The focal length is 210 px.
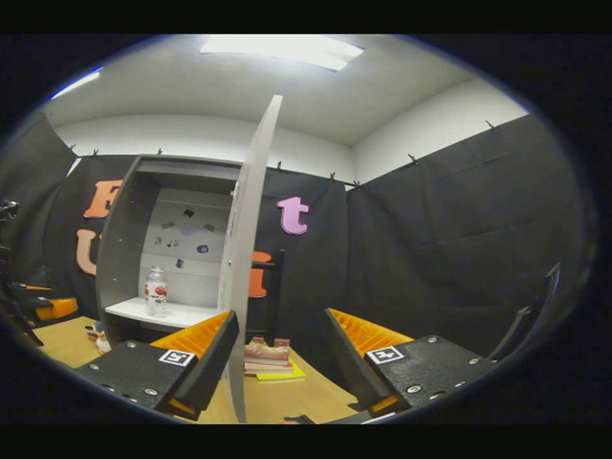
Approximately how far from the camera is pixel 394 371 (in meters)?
0.049

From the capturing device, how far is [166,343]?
6.3cm

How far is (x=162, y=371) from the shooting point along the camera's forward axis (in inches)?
1.53

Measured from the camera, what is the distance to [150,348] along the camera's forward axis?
0.050 metres

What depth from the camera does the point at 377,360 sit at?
58mm

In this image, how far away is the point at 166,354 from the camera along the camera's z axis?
0.050 m

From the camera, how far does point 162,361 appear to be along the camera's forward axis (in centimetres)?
4.5
